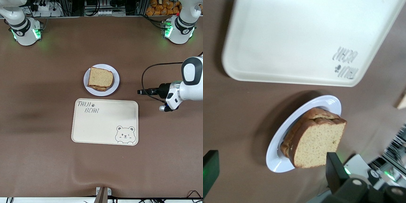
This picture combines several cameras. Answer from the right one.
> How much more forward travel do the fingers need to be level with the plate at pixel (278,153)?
230 mm in the pointing direction.
